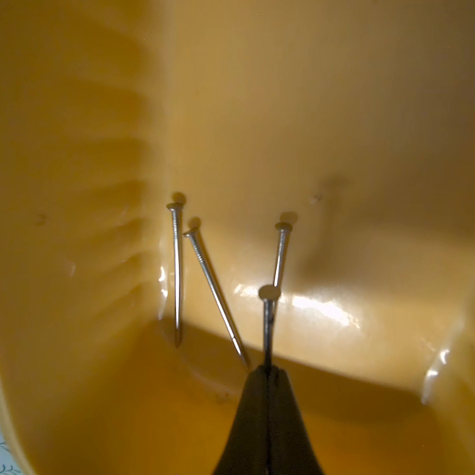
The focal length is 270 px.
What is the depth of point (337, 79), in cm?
8.9
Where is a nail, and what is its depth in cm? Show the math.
Location: (191, 235)
Edge pixels: (190, 230), (245, 352)
Size in pixels = √((245 − 190)² + (352 − 230)²) = 134 px
Actual size ≈ 6.3 cm
Depth = focal length × actual size / size in pixels = 270 × 6.3 / 134 = 12.7 cm
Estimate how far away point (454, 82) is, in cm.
8.2
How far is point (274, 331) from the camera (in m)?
0.126
